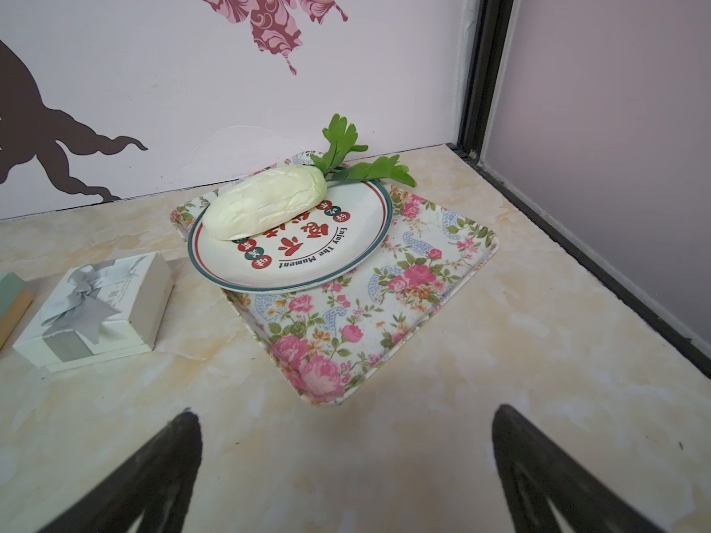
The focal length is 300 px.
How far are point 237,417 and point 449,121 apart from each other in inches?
18.42

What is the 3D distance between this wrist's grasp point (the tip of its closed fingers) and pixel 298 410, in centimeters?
11.2

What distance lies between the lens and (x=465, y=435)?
0.181 metres

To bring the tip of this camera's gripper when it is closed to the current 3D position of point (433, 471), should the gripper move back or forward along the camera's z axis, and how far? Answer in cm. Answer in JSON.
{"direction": "forward", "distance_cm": 7.3}

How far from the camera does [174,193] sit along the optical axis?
0.416m

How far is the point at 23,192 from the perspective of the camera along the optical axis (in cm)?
39.4

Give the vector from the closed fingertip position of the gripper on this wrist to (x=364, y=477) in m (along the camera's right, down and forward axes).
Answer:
(0.007, 0.061, 0.072)

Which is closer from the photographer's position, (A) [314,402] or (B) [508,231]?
(A) [314,402]

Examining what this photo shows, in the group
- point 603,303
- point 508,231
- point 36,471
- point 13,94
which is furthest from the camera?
point 13,94

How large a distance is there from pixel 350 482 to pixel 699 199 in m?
0.324

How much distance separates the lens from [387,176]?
1.109ft

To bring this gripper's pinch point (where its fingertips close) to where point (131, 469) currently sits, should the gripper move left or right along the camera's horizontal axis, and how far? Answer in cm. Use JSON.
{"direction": "left", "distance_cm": 5.3}

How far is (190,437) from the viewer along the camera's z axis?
8.5cm

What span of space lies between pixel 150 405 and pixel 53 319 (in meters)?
0.095

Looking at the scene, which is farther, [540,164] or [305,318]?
[540,164]

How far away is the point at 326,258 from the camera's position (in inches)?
10.98

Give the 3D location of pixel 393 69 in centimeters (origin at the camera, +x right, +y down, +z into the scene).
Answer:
(5.1, -25.3, 40.6)

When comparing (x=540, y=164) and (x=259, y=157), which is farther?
(x=259, y=157)

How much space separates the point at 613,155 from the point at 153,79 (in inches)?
20.25

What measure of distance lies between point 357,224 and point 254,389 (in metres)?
0.174

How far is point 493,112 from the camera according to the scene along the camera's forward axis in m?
0.448

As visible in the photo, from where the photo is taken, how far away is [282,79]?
38.3cm

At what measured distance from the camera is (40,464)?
179 millimetres

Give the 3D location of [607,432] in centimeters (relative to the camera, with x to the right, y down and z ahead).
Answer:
(14.4, 8.8, 17.9)

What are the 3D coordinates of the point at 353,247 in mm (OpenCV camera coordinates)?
(-3, -18, 283)

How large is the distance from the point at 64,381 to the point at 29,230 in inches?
11.24

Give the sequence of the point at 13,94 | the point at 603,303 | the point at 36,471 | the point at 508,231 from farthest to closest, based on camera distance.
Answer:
1. the point at 13,94
2. the point at 508,231
3. the point at 603,303
4. the point at 36,471
